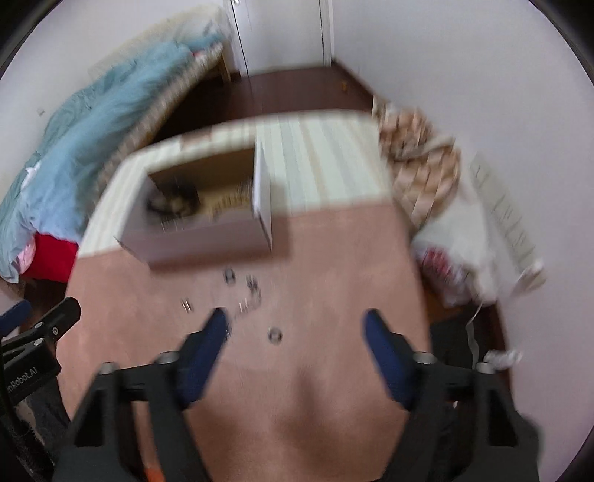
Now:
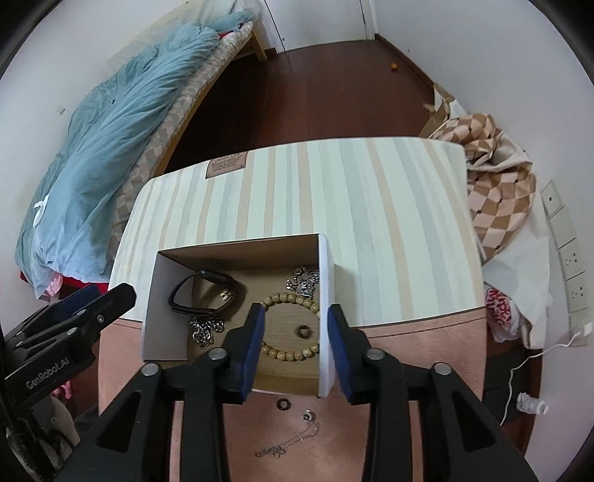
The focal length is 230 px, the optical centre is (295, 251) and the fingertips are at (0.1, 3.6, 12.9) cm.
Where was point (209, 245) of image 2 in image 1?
[178, 165]
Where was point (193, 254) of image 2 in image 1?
[170, 171]
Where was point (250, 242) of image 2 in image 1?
[206, 159]
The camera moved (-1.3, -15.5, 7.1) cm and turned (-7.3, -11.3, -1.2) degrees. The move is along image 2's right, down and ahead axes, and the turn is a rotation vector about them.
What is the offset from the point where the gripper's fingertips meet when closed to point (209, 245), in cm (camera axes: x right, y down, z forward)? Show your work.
Same point in image 1: (178, 165)
Lens distortion: too large to triangulate
Depth by eye ≈ 19.6 cm
Right of the camera ≈ -7.7 cm
Down from the camera ≈ -0.6 cm
From the fingertips = (right, down, depth) - fingertips = (-7.7, -0.6, 19.6) - (0.1, 3.6, 12.9) = (-7.8, -4.2, 6.7) cm
Between the fingers? no
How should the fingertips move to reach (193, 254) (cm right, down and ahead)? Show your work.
Same point in image 1: (170, 171)
Lens distortion: too large to triangulate
Depth by eye ≈ 21.4 cm
Right of the camera ≈ -10.2 cm
Down from the camera ≈ 0.3 cm
From the fingertips = (right, down, depth) - fingertips = (-10.2, 0.3, 21.4) - (0.1, 3.6, 12.9) = (-10.3, -3.3, 8.5) cm
Between the fingers? no
